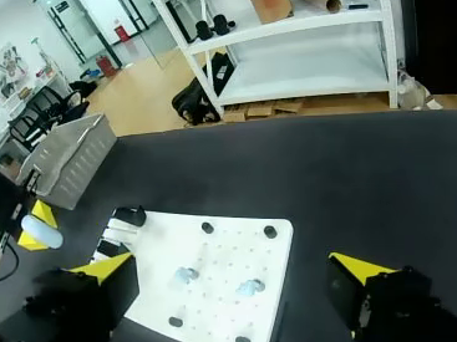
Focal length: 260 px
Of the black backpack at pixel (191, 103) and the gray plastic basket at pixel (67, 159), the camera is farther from the black backpack.
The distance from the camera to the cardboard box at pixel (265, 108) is 165.5 centimeters.
